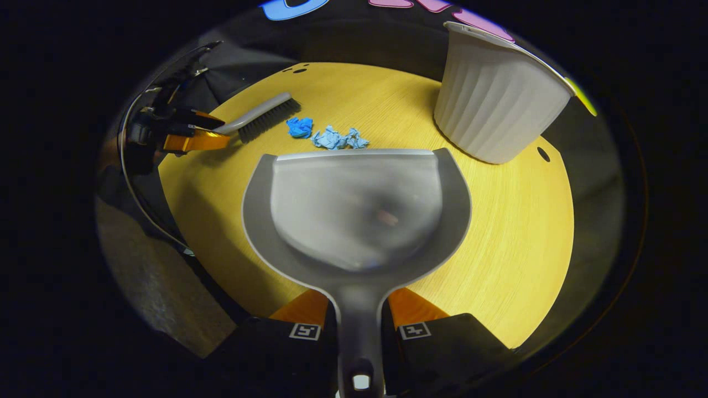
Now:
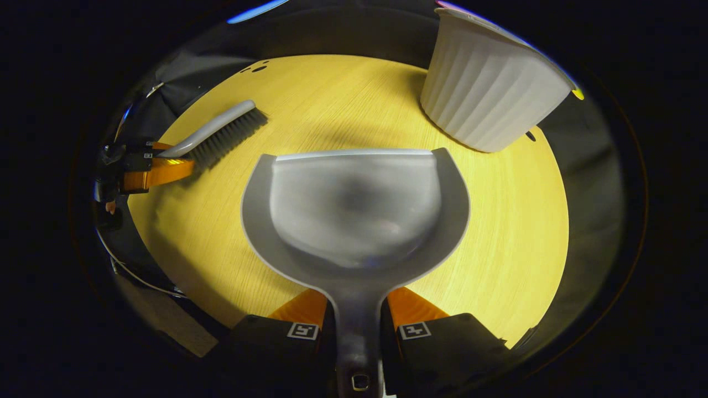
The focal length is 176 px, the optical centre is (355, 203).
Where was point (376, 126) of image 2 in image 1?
[389, 130]
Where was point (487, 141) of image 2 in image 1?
[488, 150]
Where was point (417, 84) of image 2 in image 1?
[434, 98]
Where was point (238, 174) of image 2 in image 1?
hidden
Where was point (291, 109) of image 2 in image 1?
[322, 109]
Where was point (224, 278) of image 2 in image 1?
[232, 234]
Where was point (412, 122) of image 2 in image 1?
[423, 130]
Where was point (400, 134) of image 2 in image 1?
[409, 139]
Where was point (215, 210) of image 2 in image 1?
[242, 179]
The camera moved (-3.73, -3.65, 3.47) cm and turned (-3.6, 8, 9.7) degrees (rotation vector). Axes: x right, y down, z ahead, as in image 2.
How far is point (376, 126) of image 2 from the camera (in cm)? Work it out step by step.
Same point in image 1: (389, 130)
Lens distortion: too large to triangulate
Depth ≈ 24.8 cm
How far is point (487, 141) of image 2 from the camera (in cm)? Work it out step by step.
Same point in image 1: (488, 150)
Lens distortion: too large to triangulate
Depth ≈ 19.7 cm
